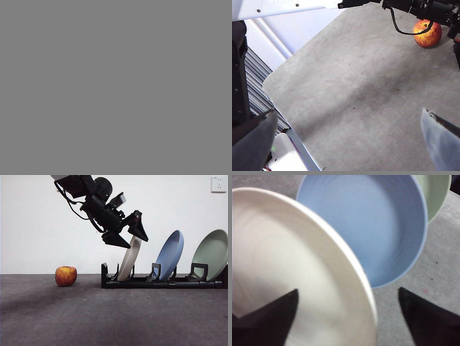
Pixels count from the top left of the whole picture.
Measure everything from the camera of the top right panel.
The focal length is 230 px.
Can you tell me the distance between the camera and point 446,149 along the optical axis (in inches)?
4.18

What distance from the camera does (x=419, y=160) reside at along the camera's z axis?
0.430m

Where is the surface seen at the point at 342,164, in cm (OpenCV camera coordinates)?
(-0.7, 16.7, 50.8)

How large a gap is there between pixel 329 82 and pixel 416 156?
358 mm

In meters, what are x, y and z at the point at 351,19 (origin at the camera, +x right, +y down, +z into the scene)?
(0.022, -0.267, 0.919)

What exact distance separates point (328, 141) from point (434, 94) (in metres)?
0.268

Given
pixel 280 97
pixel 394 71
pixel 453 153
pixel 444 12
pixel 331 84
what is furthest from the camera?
pixel 280 97

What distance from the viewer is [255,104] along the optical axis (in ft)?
5.614

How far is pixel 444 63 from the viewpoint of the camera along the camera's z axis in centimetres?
54.0

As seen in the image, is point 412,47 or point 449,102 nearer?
point 449,102

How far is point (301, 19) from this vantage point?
1566mm

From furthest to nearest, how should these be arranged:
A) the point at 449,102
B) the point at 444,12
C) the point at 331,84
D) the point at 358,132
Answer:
the point at 331,84, the point at 358,132, the point at 449,102, the point at 444,12

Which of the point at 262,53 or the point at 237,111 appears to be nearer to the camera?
the point at 237,111

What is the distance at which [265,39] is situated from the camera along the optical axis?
5.012 feet

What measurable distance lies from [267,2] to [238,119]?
0.881 feet

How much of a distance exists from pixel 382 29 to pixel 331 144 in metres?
0.413

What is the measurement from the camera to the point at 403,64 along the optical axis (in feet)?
1.992

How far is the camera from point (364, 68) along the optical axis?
2.220 feet

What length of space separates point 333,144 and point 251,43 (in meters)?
1.182

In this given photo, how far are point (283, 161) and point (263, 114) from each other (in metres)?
0.521

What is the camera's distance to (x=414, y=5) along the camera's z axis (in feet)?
1.112

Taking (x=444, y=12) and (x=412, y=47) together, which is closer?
(x=444, y=12)

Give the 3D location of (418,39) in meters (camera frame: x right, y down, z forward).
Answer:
(0.185, -0.117, 0.578)
